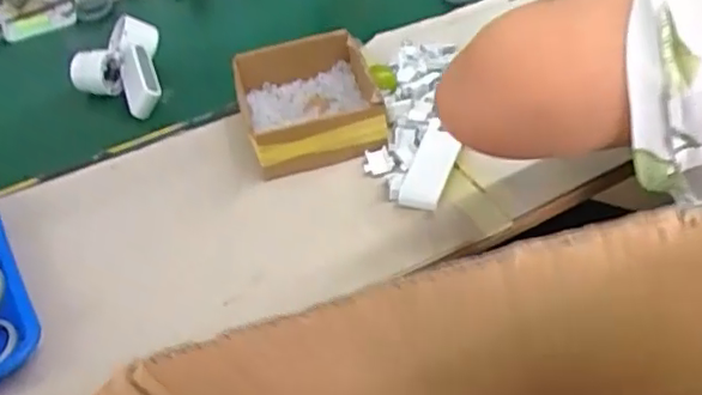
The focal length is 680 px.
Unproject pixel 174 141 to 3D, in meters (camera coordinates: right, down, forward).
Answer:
(-0.207, -0.065, 0.801)

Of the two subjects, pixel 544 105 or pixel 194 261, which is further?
pixel 194 261

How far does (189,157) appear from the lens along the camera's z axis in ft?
2.524

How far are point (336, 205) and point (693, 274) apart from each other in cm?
37.8

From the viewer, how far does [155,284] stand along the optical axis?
2.012 ft

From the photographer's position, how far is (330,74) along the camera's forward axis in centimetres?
81.4

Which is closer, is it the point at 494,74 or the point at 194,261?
the point at 494,74

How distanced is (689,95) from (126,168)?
0.581 metres

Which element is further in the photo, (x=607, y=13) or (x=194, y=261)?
(x=194, y=261)

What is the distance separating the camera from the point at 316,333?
13.21 inches

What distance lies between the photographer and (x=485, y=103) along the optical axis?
49.2cm

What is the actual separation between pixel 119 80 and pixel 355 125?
0.401 metres

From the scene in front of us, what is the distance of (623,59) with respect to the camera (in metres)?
0.437

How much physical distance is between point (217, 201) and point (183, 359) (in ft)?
1.191

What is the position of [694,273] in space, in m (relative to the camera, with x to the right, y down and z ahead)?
(0.167, 0.037, 0.332)

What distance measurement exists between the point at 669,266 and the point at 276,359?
0.643 feet

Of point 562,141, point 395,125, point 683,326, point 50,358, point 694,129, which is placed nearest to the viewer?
point 683,326

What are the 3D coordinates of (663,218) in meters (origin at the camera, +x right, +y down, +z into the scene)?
(0.135, 0.009, 0.295)

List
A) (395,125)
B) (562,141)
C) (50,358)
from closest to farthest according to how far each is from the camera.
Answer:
(562,141), (50,358), (395,125)

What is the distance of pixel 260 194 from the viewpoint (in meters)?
0.676

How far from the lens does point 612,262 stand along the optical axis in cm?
31.6

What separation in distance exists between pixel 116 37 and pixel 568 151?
68.6 centimetres

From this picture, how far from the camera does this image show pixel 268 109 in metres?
0.794
